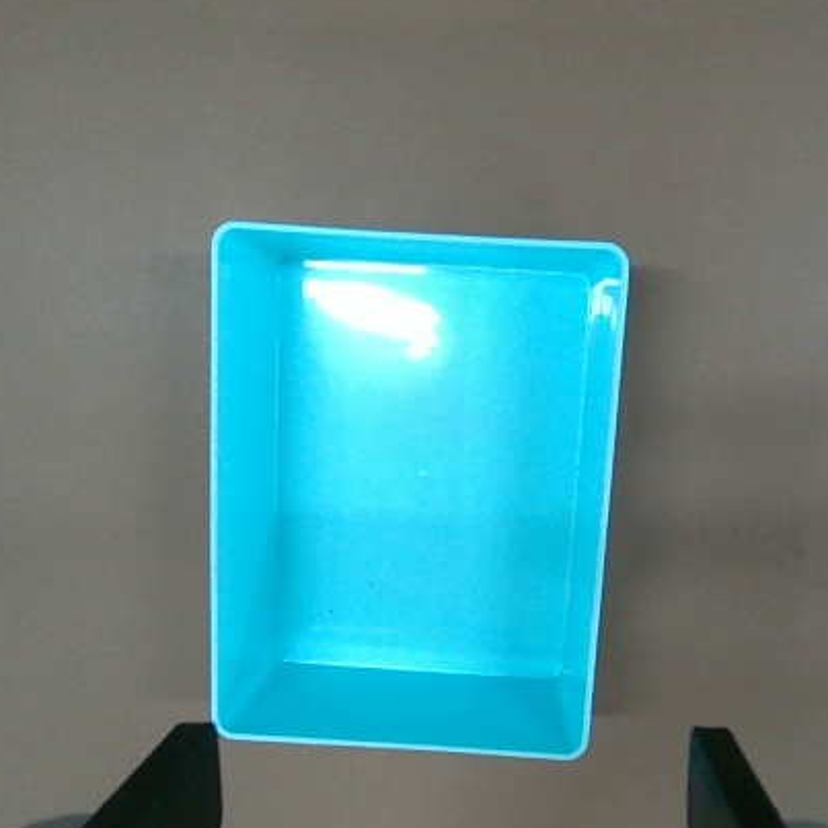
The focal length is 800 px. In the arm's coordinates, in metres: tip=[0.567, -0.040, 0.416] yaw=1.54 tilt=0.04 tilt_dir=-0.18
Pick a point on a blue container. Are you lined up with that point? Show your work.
Blue container: at (418, 389)
Going straight down, the gripper lands at: (493, 483)
Error right in the picture ~ -0.053 m
Error up in the picture ~ 0.068 m
Picture right, in the arm's axes = (cos(yaw), sin(yaw)) = (cos(1.54), sin(1.54)) = (0.031, 1.000)
Picture up, in the arm's axes = (-sin(yaw), cos(yaw)) = (-1.000, 0.031)
Move = error right * picture right + error up * picture up = -0.053 * (0.031, 1.000) + 0.068 * (-1.000, 0.031) = (-0.070, -0.051) m
Goal = tip + move = (0.567, -0.040) + (-0.070, -0.051) = (0.497, -0.091) m
Distance to move = sqrt((-0.070)**2 + (-0.051)**2) = 0.087 m
Lined up (within 0.02 m)? 0.087 >= 0.02, so no
